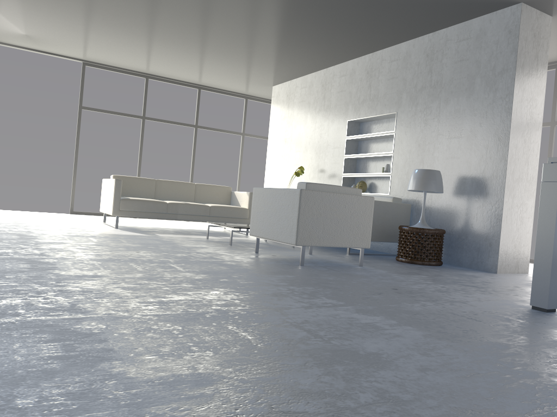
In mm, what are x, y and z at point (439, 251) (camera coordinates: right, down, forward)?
(1554, 411, 4648)

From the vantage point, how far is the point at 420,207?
5299 millimetres

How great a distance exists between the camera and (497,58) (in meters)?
4.60

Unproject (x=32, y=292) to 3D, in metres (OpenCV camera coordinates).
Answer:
(-1.04, 0.35, 2.04)

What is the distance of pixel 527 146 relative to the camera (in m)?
4.57

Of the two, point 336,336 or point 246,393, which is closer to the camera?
point 246,393

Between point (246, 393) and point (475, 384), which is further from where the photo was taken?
point (475, 384)

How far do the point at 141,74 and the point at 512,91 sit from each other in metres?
6.02

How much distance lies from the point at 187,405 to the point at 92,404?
20 centimetres

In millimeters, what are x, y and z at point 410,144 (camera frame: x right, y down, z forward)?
(1506, -733, 5484)

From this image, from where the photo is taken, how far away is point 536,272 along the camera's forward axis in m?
2.69

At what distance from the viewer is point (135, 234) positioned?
515 centimetres

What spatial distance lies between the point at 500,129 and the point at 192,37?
388 centimetres

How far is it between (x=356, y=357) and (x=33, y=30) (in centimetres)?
670

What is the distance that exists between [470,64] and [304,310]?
3.78m

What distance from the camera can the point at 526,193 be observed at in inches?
181

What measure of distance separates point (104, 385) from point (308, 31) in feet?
17.0

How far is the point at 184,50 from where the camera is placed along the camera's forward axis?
22.2ft

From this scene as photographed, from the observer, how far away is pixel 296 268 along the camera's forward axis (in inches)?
140

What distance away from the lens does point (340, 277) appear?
129 inches

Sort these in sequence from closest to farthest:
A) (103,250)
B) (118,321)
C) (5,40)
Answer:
(118,321)
(103,250)
(5,40)

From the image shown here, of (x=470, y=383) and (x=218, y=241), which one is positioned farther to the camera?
(x=218, y=241)

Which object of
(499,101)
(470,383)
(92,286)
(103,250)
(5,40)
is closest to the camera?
(470,383)
